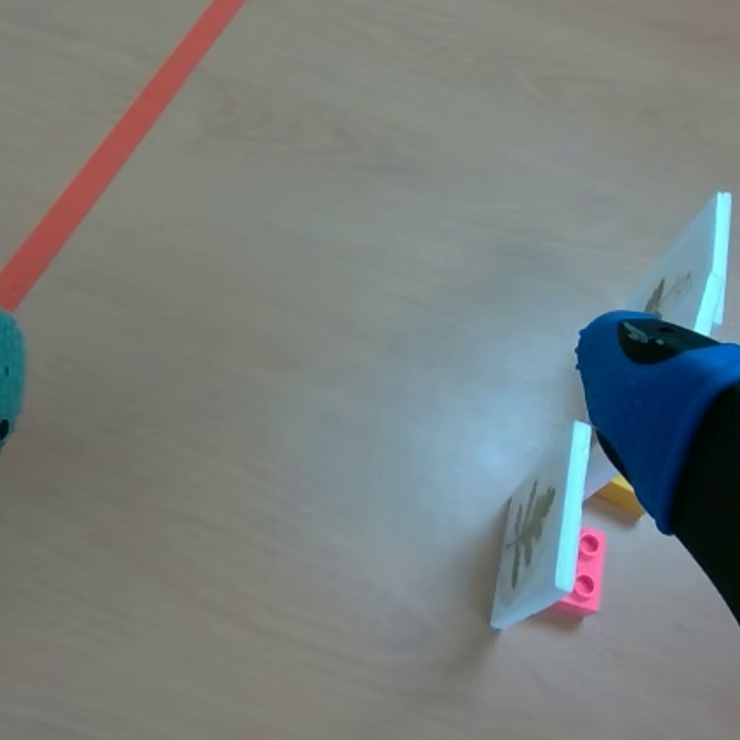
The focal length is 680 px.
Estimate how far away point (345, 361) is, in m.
0.34
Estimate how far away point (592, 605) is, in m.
0.27
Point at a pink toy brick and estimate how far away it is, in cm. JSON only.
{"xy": [592, 558], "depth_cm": 27.8}
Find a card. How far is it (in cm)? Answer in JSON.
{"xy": [547, 504], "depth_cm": 23.2}
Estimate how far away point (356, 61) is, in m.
0.45
